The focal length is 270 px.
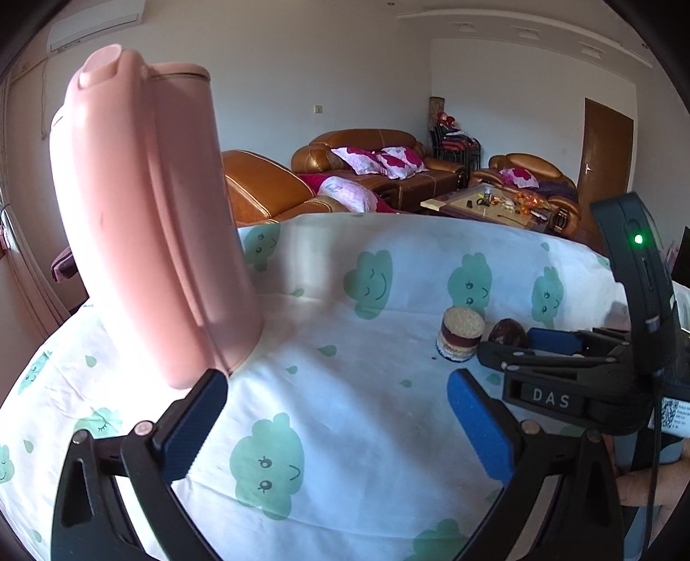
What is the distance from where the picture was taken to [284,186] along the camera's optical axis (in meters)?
1.021

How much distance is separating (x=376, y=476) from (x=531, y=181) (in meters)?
3.721

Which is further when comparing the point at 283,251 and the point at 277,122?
the point at 277,122

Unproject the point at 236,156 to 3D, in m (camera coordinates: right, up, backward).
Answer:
(-0.485, 0.569, -1.044)

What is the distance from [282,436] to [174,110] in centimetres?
19.7

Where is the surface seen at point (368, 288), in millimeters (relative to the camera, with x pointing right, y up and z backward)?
(22, -7, -246)

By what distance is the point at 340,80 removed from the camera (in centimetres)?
236.1

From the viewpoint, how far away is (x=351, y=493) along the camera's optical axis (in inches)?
4.23

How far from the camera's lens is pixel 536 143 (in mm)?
2840

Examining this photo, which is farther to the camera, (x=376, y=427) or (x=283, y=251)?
(x=283, y=251)

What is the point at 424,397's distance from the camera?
161mm

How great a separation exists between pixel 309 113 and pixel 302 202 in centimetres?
188.7

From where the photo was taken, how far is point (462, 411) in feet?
0.292

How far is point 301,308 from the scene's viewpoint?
238 mm

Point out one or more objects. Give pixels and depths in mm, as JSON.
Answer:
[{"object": "tall pink jug", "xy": [149, 216], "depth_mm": 104}]

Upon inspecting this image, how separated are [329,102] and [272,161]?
1930 mm

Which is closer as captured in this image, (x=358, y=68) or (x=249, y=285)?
(x=249, y=285)

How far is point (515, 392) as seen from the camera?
0.369 ft
